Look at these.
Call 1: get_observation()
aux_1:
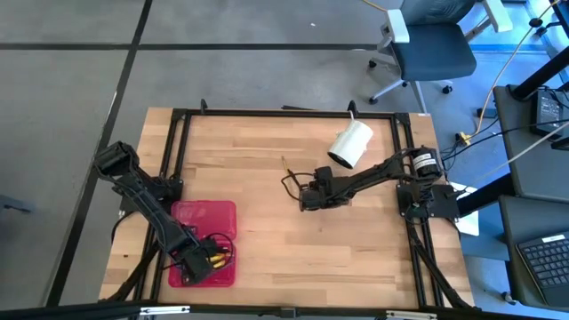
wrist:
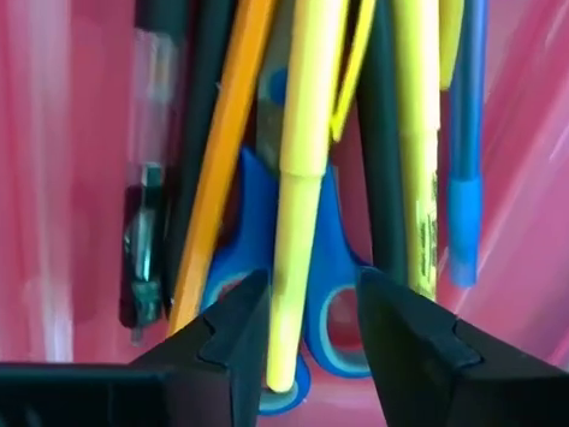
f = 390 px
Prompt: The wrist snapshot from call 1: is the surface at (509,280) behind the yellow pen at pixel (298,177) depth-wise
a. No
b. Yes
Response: b

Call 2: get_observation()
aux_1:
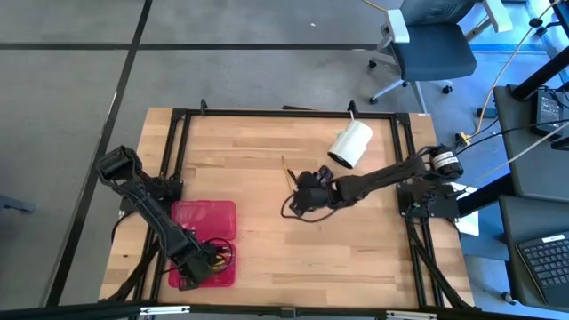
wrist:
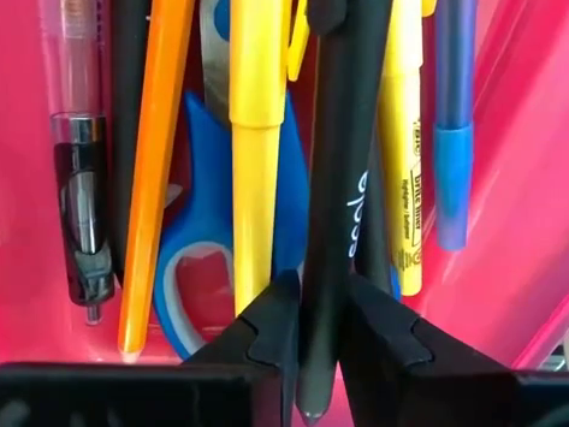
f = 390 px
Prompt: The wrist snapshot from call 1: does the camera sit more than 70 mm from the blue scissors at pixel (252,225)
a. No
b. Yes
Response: b

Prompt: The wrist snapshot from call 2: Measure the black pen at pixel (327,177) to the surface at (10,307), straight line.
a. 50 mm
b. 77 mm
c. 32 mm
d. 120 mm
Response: d

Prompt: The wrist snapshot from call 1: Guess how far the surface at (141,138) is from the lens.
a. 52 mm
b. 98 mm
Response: b

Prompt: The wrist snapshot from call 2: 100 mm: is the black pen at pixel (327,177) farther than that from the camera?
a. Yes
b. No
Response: b

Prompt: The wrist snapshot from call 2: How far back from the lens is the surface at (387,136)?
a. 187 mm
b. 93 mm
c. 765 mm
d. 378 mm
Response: b

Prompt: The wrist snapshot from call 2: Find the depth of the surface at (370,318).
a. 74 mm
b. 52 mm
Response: a

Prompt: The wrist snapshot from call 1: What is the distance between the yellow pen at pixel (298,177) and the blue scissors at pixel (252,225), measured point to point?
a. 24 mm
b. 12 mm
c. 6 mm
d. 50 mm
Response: a

